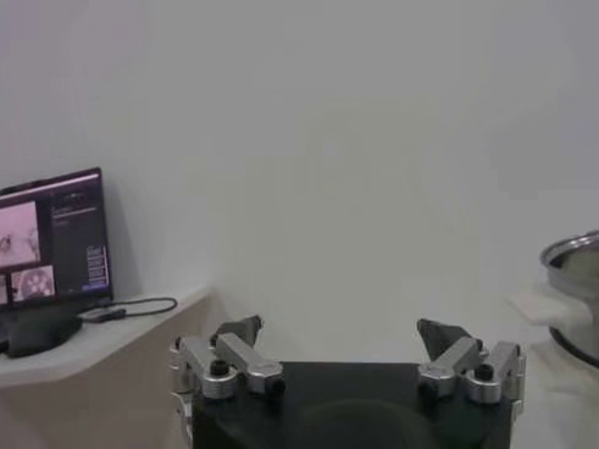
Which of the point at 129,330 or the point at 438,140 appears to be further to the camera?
the point at 438,140

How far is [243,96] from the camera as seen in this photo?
74.1 centimetres

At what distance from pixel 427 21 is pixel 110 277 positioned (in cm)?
72.9

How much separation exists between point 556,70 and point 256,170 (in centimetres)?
52.2

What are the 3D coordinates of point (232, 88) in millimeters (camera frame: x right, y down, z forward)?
(-122, -249, 745)

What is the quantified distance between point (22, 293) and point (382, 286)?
0.703 m

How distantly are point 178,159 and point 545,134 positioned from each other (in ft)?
2.111

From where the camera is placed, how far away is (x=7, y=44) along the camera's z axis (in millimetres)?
862

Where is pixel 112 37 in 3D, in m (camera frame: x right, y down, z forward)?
(-0.363, -0.365, 0.802)

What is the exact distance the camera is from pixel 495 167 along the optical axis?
2.084 feet

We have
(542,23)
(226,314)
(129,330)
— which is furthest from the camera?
(226,314)

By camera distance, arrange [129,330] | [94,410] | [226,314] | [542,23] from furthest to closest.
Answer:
[94,410], [226,314], [542,23], [129,330]

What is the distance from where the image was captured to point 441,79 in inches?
25.65

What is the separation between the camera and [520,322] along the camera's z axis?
2.092 ft

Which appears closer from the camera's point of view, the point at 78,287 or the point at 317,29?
the point at 317,29

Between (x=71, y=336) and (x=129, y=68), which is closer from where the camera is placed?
(x=71, y=336)

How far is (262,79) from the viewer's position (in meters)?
0.730

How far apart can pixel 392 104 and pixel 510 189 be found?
241 mm

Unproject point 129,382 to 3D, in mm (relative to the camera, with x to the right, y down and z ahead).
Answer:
(-342, 320, 830)

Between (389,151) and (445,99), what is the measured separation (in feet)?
0.409

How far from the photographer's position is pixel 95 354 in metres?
0.478

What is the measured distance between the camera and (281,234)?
734mm

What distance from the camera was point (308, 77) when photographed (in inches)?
27.92
